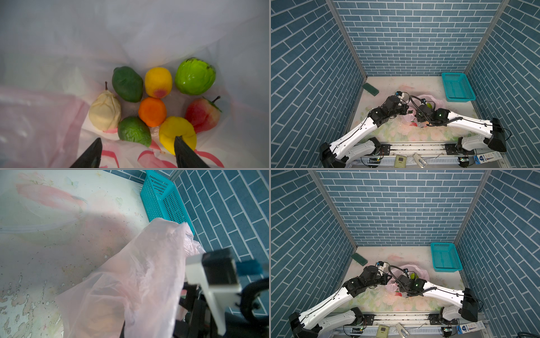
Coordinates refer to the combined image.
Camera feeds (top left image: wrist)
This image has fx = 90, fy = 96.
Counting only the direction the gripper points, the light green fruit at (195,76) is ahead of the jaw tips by 11.2 cm.
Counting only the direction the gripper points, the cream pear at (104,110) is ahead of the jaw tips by 9.3 cm.
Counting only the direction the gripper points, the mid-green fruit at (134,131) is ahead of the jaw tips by 7.3 cm.
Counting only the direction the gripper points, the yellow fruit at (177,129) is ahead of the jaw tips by 6.3 cm.
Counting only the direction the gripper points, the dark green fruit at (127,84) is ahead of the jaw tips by 12.2 cm.
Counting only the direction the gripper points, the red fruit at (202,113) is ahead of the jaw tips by 8.6 cm.
